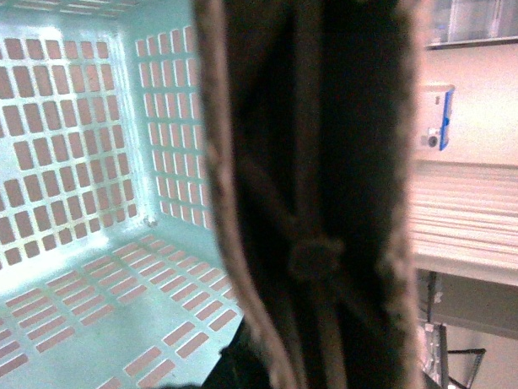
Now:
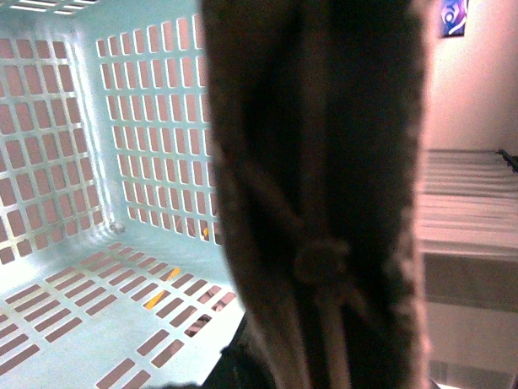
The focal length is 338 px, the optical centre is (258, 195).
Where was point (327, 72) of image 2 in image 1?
on the gripper
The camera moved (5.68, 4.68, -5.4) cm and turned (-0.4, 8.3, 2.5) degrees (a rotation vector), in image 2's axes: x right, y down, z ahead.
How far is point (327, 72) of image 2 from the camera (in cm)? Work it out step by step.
Same point in image 1: it moves with the camera, so can't triangulate
Depth by eye: about 5.9 cm
